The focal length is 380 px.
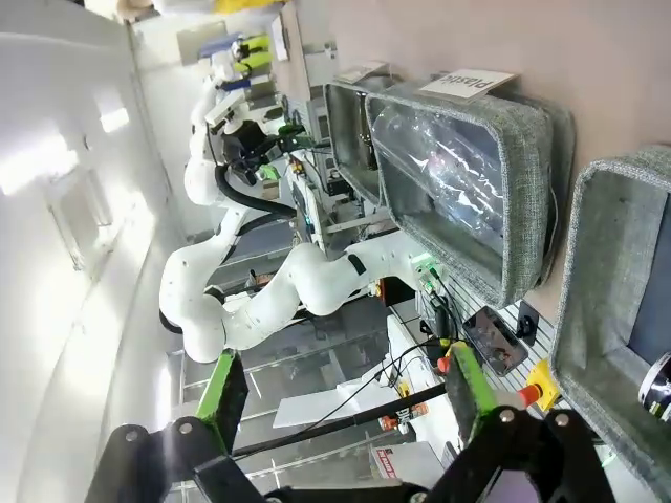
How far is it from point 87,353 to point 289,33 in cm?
269.3

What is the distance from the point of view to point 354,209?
2549mm

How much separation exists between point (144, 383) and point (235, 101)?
323.4cm

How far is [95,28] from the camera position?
3146 mm

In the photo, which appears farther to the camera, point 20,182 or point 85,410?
point 85,410

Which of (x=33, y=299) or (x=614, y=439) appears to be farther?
(x=33, y=299)

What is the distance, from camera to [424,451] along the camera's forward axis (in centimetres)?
114.1

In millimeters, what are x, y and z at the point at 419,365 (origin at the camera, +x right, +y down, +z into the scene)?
(249, 317, 1084)

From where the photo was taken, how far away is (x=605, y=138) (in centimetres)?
26.7

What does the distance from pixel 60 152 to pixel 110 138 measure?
1165mm

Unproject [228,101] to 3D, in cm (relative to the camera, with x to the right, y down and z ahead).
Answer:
(-19.3, -28.2, 61.9)

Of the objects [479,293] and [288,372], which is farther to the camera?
[288,372]

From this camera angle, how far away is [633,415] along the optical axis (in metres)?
0.246

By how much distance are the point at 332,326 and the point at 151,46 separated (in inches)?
168.02

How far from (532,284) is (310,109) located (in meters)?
2.204

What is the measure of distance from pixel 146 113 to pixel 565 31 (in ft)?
17.535

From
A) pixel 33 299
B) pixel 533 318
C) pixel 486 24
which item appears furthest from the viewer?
pixel 33 299

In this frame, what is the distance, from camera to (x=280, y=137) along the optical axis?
26.11 inches

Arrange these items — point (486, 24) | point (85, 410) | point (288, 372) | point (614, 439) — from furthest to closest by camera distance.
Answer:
point (288, 372), point (85, 410), point (486, 24), point (614, 439)

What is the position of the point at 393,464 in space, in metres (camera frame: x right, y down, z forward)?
(0.183, 0.656, 1.080)

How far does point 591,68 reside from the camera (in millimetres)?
251

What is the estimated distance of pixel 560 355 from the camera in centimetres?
31.0

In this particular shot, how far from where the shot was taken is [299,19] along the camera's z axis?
2039mm
